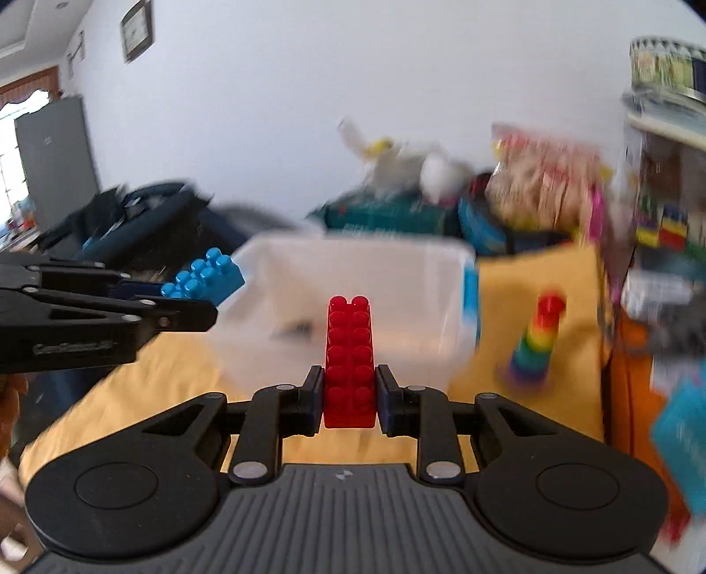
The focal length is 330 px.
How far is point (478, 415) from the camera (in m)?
0.09
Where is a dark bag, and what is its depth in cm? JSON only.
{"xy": [146, 217], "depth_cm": 57.0}
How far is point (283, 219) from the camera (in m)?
1.02
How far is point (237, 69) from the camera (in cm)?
76.7
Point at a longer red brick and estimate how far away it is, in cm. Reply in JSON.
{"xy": [350, 362], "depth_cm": 12.8}
